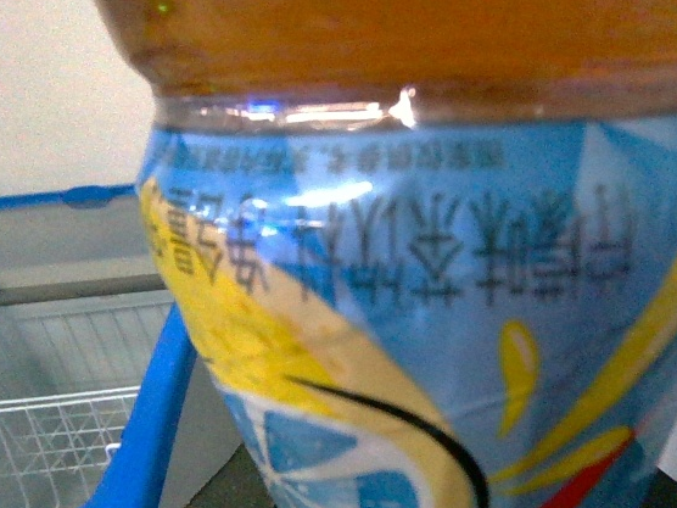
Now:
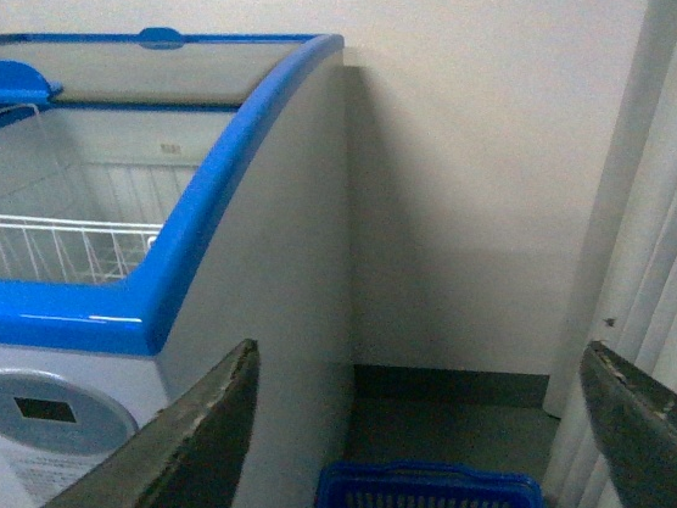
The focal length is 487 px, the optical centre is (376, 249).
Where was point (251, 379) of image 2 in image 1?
on the gripper
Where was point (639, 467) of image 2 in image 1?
on the gripper
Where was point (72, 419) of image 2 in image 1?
out of view
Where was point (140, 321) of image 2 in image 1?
out of view
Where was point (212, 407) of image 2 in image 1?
on the gripper
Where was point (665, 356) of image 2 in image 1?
hidden
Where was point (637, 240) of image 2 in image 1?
hidden
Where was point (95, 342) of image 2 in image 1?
out of view
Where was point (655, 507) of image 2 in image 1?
on the gripper
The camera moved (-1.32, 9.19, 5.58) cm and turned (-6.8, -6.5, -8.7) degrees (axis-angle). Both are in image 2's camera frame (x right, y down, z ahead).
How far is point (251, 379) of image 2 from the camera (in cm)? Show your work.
Same point in image 1: it moves with the camera, so can't triangulate
Depth by eye: about 9.4 cm
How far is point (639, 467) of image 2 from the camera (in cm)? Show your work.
Same point in image 1: it moves with the camera, so can't triangulate
Depth by eye: about 8.1 cm
